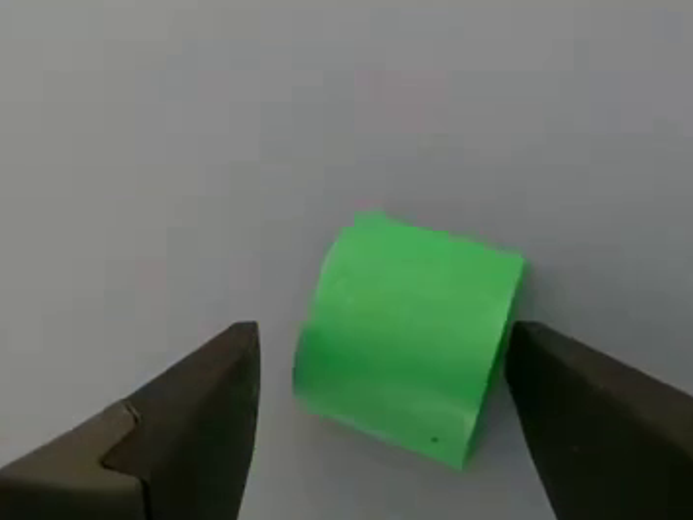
Prompt: How far must the fingertips go to be at the small green block @ column 406, row 337 (m)?
Response: 0.013

